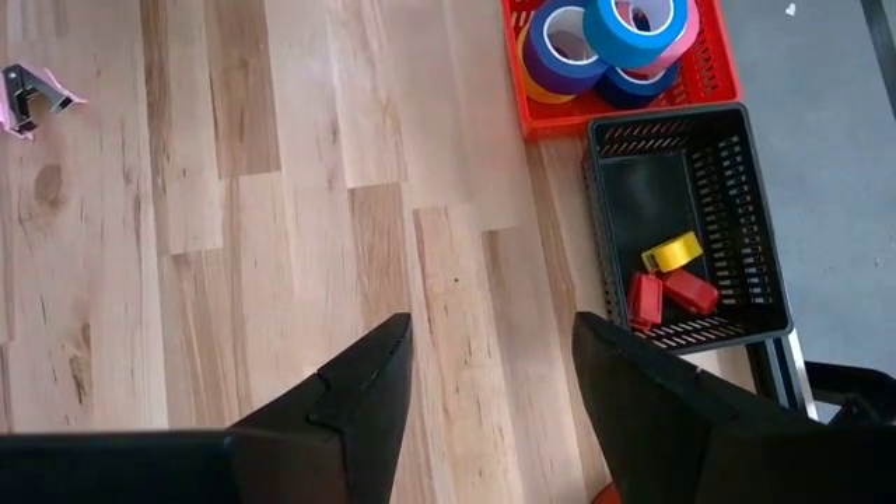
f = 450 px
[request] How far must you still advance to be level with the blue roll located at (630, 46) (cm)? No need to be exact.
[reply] 21 cm
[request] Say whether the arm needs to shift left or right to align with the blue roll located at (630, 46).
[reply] right
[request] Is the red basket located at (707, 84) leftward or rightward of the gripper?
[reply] right
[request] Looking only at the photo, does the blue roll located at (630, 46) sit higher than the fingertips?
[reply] yes
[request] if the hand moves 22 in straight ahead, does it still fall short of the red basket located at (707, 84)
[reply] no
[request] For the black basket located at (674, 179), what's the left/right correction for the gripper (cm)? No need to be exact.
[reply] 15 cm to the right
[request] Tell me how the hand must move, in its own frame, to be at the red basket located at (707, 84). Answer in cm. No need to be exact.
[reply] 17 cm to the right, 6 cm up, 25 cm forward
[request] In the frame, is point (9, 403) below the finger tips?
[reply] yes
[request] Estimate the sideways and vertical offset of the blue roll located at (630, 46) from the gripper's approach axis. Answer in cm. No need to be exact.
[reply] 10 cm to the right, 8 cm up
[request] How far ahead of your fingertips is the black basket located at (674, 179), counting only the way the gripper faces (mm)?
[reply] 245 mm
